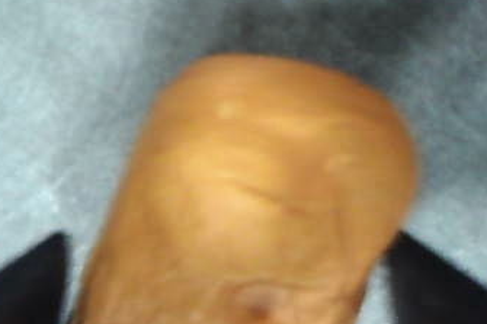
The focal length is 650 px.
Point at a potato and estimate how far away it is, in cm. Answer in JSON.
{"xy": [242, 169], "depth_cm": 9.4}
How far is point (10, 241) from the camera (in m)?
0.156
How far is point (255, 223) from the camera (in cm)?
9.3
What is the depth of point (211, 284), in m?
0.096
